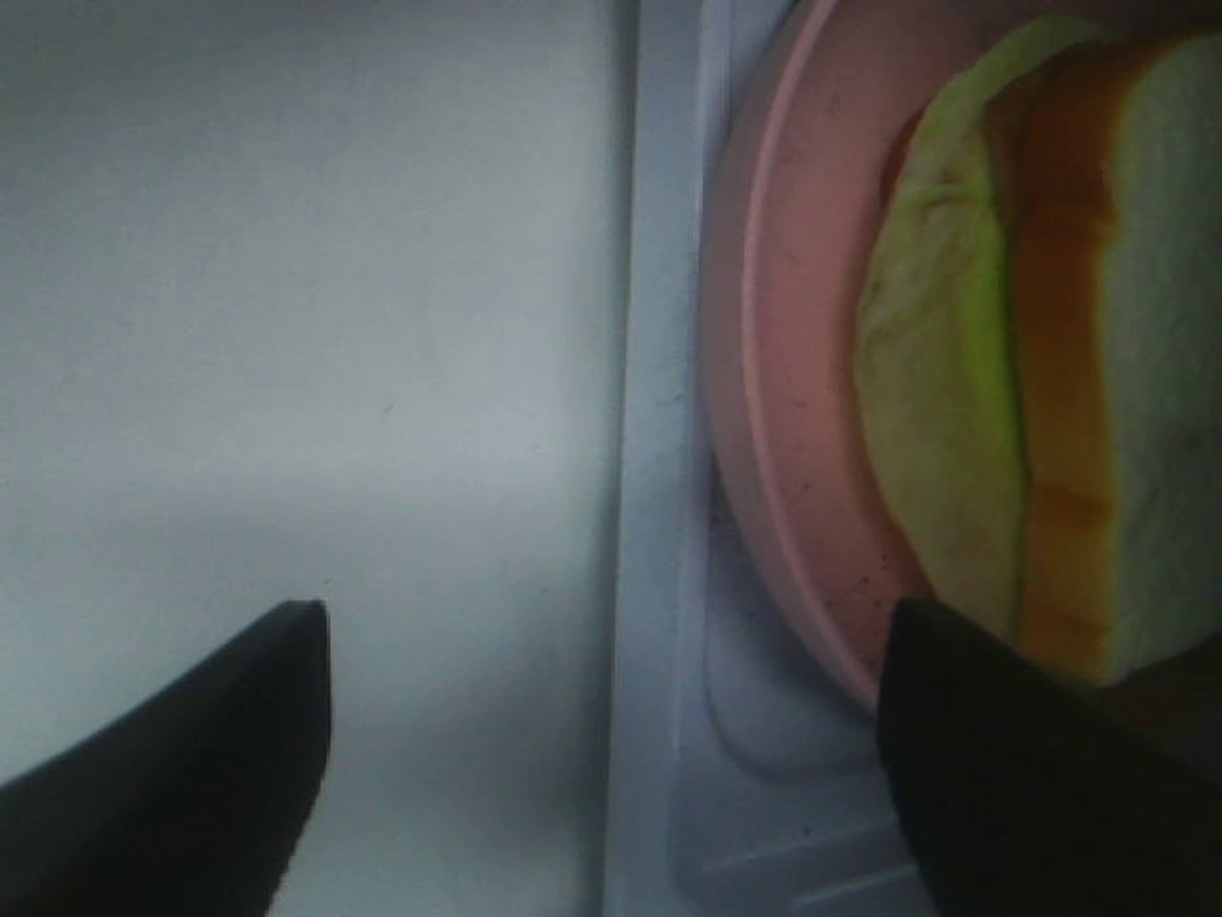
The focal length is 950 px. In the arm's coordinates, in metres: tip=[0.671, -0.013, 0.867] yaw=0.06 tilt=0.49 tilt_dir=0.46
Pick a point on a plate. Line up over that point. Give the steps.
Plate: at (802, 383)
Spot straight below the gripper: (373, 470)
Gap right in the picture ≈ 0.077 m
Gap up in the picture ≈ 0.024 m
Picture right, in the arm's axes = (cos(yaw), sin(yaw)) = (cos(0.06), sin(0.06)) = (0.998, 0.060)
Picture up, in the arm's axes = (-sin(yaw), cos(yaw)) = (-0.060, 0.998)
Move = gap right * picture right + gap up * picture up = 0.077 * (0.998, 0.060) + 0.024 * (-0.060, 0.998) = (0.075, 0.029) m
New position = tip + move = (0.671, -0.013) + (0.075, 0.029) = (0.746, 0.016) m
Distance to move = sqrt(0.075^2 + 0.029^2) = 0.080 m
Already lined up (within 0.02 m)? 0.080 >= 0.02, so no
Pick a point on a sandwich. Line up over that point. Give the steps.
Sandwich: at (1032, 383)
Spot straight below the gripper: (373, 470)
Gap right in the picture ≈ 0.111 m
Gap up in the picture ≈ 0.026 m
Picture right, in the arm's axes = (cos(yaw), sin(yaw)) = (cos(0.06), sin(0.06)) = (0.998, 0.060)
Picture up, in the arm's axes = (-sin(yaw), cos(yaw)) = (-0.060, 0.998)
Move = gap right * picture right + gap up * picture up = 0.111 * (0.998, 0.060) + 0.026 * (-0.060, 0.998) = (0.109, 0.033) m
New position = tip + move = (0.671, -0.013) + (0.109, 0.033) = (0.780, 0.020) m
Distance to move = sqrt(0.109^2 + 0.033^2) = 0.114 m
Already lined up (within 0.02 m)? 0.114 >= 0.02, so no
